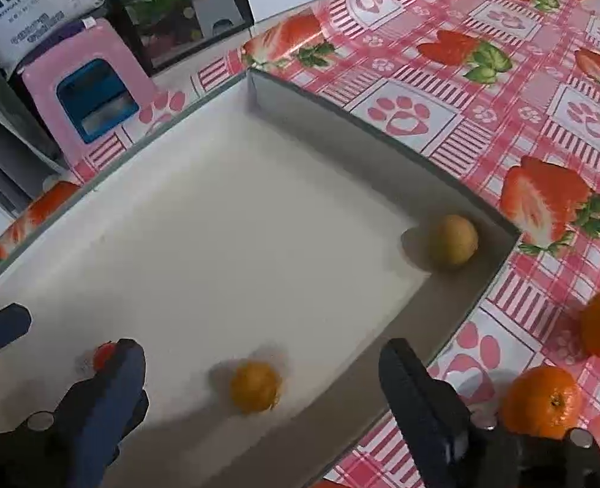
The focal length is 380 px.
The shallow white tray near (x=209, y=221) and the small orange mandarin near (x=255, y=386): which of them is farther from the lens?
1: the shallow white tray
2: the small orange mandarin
1
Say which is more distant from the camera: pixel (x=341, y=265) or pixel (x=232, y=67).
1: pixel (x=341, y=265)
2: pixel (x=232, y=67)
2
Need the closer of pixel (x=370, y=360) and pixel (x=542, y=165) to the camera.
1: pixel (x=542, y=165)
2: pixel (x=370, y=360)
2
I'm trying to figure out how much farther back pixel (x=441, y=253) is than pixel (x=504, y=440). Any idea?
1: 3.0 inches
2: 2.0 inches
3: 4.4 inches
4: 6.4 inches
3
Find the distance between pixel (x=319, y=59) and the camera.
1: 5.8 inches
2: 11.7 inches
2
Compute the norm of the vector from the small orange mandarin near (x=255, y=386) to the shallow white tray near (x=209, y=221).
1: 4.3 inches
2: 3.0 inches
1
